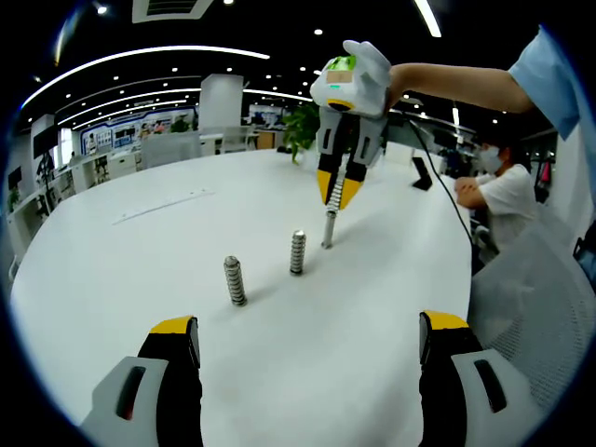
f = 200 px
> Please give distance of the sprung pins at (234,280) from pixel (411,339). Tell me briefly.
roughly 7.5 in
> Please give distance of pixel (181,107) from pixel (337,125). Tell me briefly.
roughly 247.5 in
> Please give distance of pixel (441,228) from pixel (318,291). Tell me briefly.
roughly 14.9 in
> Please give distance of pixel (224,207) from pixel (172,287). Tell me briefly.
roughly 9.2 in
> How far is the sprung pins at (234,280) from where the picture was taken? Tell me briefly.
Approximately 6.8 in.
> What's the distance from my viewpoint to pixel (181,107)? Tell me briefly.
About 161.4 in from the camera.
> Give the depth of pixel (337,125) relative to the camera. Tell me briefly.
It's 8.7 in away.
> Tell me the distance from the viewpoint to pixel (411,339). Tell me briefly.
Somewhere near 6.4 in.
